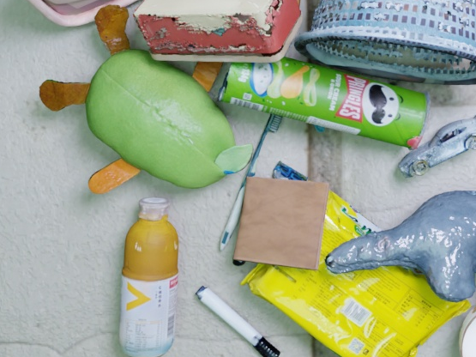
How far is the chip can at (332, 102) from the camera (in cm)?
90.3
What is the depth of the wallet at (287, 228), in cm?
91.4
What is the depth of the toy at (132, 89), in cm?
92.8
